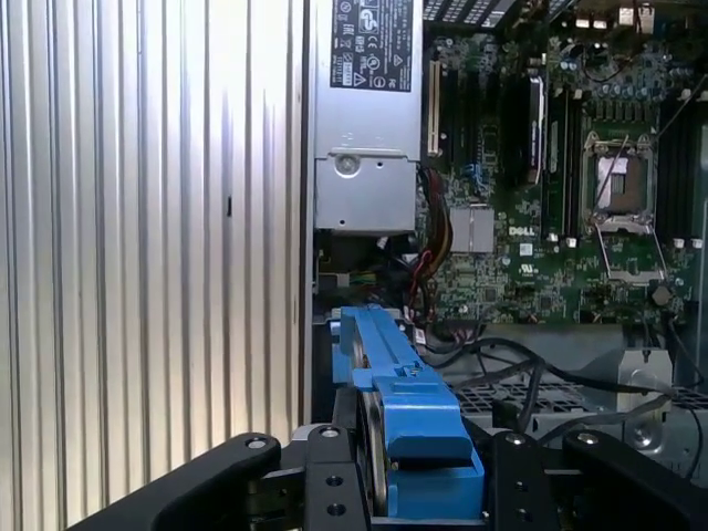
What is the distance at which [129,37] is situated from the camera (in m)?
0.420

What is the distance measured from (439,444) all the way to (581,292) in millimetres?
407

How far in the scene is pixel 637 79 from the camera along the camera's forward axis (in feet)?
1.446

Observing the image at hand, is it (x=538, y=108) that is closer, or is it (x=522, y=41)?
(x=538, y=108)

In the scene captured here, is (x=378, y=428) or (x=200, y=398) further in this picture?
(x=200, y=398)

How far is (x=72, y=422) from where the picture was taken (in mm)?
428

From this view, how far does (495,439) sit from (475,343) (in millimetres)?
347

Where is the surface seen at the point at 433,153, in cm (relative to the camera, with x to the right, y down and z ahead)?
(7.6, -11.3, 41.6)

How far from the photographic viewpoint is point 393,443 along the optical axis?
99 mm

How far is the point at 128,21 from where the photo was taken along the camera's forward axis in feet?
1.374

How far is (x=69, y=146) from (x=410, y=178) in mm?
352

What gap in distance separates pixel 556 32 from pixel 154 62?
1.301 feet

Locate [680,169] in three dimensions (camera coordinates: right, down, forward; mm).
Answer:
(339, -106, 448)

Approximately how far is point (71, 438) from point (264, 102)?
385 millimetres

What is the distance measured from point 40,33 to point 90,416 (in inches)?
14.66

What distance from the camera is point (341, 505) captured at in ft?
0.262

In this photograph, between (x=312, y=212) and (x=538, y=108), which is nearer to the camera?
(x=312, y=212)

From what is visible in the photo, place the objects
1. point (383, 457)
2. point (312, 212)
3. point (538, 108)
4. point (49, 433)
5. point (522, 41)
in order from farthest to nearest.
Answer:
1. point (49, 433)
2. point (522, 41)
3. point (538, 108)
4. point (312, 212)
5. point (383, 457)

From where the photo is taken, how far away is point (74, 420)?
42.8 centimetres

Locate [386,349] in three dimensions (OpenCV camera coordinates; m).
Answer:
(0.012, 0.028, 0.161)

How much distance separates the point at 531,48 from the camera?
1.222ft

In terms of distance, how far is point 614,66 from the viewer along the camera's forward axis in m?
0.437

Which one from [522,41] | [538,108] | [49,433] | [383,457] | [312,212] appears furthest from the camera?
[49,433]
